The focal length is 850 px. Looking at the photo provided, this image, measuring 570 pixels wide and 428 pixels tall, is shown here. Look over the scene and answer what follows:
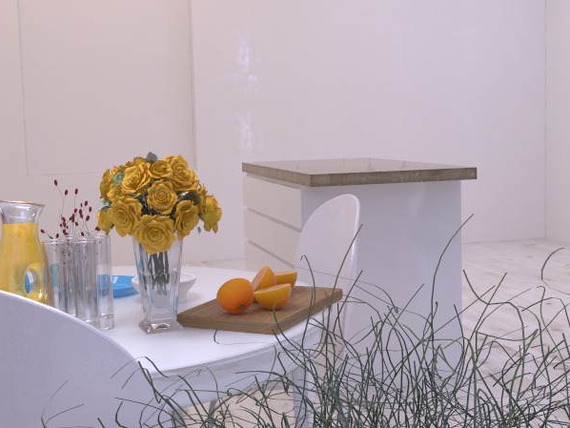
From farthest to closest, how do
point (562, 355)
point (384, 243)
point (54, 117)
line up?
point (54, 117) > point (562, 355) > point (384, 243)

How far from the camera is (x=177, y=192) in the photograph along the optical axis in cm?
166

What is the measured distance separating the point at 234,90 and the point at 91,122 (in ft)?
3.58

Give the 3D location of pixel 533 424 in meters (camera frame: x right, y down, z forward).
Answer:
(0.83, 0.70, 2.84)

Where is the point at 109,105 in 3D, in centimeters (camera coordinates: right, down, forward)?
(-131, -81, 628)

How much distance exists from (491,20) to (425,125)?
102cm

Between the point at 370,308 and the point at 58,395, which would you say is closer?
the point at 58,395

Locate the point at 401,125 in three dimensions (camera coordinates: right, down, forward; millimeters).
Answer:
(933, -709, 6747)

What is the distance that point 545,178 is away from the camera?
7.13 m

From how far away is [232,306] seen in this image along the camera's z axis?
1650 mm

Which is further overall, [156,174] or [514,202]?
[514,202]

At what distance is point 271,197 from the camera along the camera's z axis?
11.8 ft

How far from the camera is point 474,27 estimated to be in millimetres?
6828

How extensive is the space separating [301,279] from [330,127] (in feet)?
14.4

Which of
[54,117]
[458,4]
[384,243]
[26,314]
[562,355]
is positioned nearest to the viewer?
[26,314]

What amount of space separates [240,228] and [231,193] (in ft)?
0.93

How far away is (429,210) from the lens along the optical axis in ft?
10.8

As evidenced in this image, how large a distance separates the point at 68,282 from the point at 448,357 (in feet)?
6.85

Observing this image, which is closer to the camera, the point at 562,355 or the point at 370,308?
the point at 370,308

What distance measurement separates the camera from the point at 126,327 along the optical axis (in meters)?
1.69

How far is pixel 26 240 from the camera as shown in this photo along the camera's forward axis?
1.61 meters

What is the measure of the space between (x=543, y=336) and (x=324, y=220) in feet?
6.96

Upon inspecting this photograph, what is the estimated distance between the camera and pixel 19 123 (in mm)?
5993
